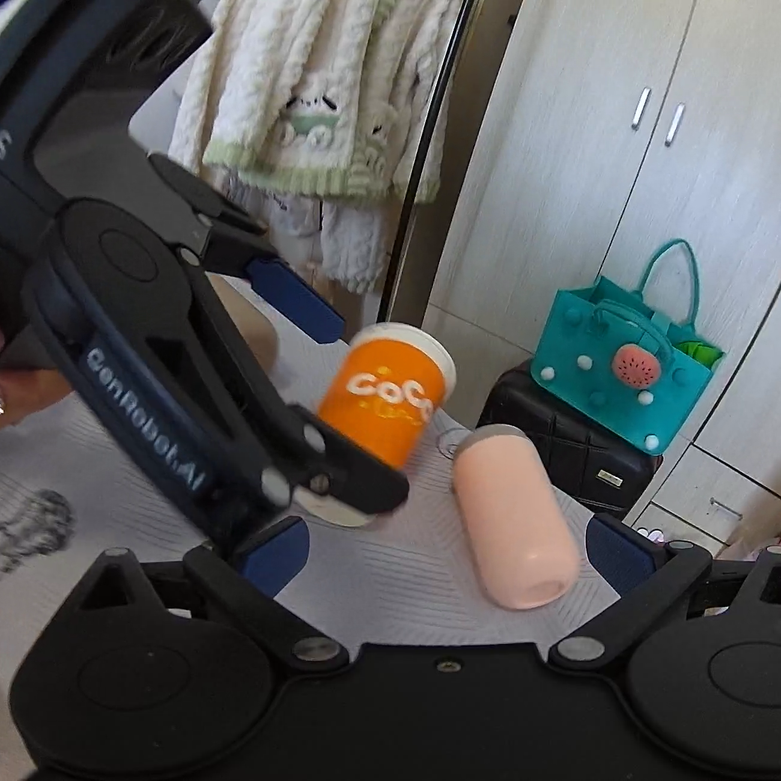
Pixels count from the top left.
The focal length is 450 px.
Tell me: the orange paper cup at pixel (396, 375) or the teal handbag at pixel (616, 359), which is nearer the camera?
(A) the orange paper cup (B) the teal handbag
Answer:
(A) the orange paper cup
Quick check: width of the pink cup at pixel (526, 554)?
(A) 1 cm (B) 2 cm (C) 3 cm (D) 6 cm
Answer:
(D) 6 cm
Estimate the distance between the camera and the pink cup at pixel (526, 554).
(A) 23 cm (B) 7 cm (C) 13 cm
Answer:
(A) 23 cm
